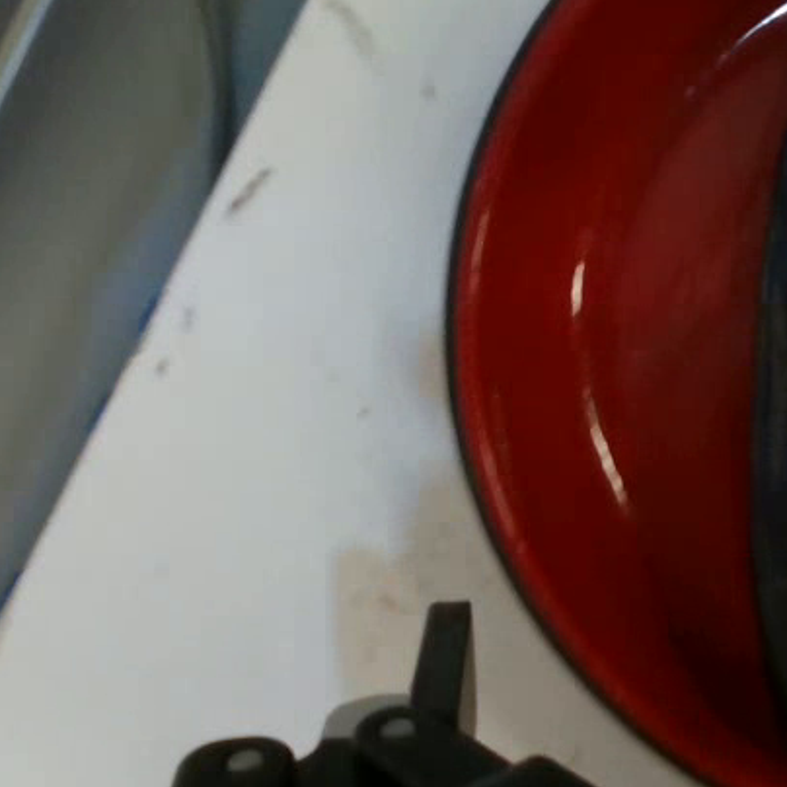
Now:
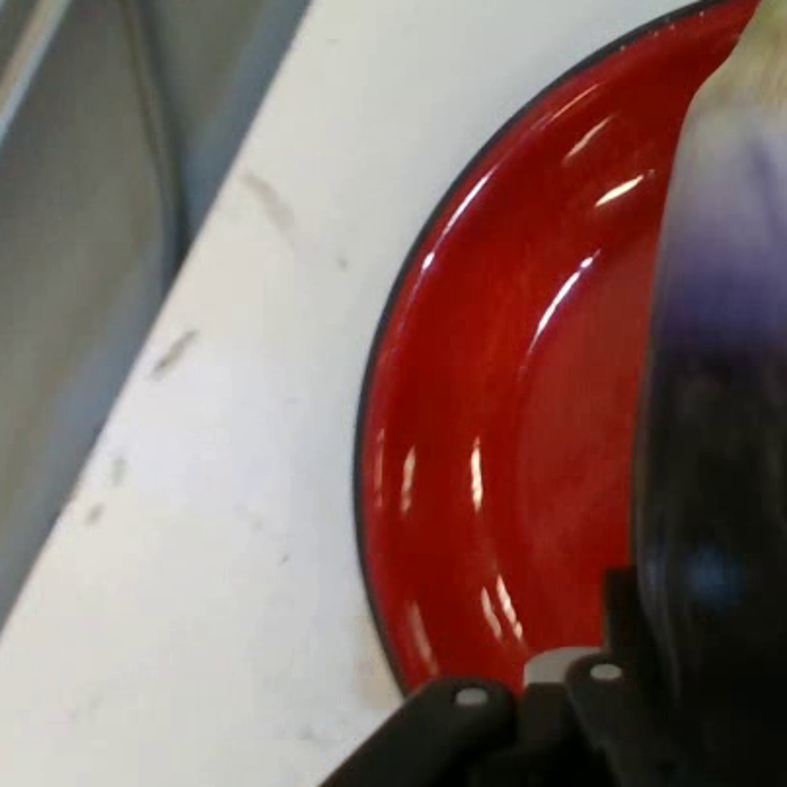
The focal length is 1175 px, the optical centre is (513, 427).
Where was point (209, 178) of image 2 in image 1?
[260, 52]
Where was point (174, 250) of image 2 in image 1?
[223, 129]
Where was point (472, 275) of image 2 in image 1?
[577, 94]
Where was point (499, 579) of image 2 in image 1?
[598, 432]
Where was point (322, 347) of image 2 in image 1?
[405, 185]
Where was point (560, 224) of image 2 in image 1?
[674, 41]
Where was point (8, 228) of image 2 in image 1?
[58, 88]
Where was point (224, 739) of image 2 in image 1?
[301, 599]
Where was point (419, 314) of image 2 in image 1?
[521, 134]
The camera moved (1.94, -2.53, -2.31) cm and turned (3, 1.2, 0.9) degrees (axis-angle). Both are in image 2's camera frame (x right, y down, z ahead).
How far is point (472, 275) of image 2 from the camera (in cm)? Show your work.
Same point in image 1: (577, 94)
Lens distortion: small
Corrected for the turn = (577, 94) rotated by (-3, -1.2, -0.9) degrees = (547, 159)
Disparity in y = 159 - 275 = -116 px
Pixels from centre = 159 - 427 = -268 px
Depth = (focal length · move down - pixels from centre · move ahead) / disparity = (1175 · (-2.53) - (-268) · (-2.31)) / (-116) = (-2972.75 - 619.08) / (-116) = -3591.83 / (-116) = 31.0 cm
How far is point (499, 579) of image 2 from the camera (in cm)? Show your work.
Same point in image 1: (598, 432)
Lens distortion: small
Corrected for the turn = (598, 432) rotated by (-3, -1.2, -0.9) degrees = (574, 492)
Disparity in y = 492 - 579 = -87 px
Pixels from centre = 492 - 427 = 65 px
Depth = (focal length · move down - pixels from centre · move ahead) / disparity = (1175 · (-2.53) - 65 · (-2.31)) / (-87) = (-2972.75 - (-150.15)) / (-87) = -2822.6 / (-87) = 32.4 cm
